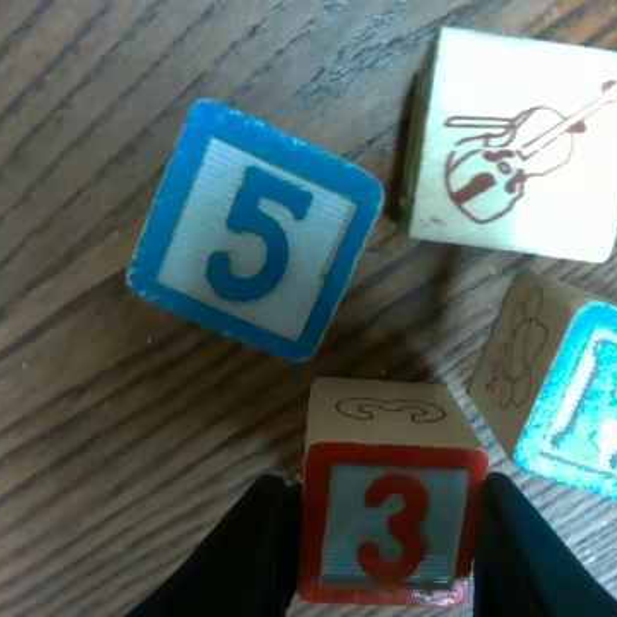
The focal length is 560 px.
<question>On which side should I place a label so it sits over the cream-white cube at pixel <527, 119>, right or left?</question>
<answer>Right.</answer>
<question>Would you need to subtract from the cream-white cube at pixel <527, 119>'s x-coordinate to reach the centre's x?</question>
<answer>Yes.</answer>
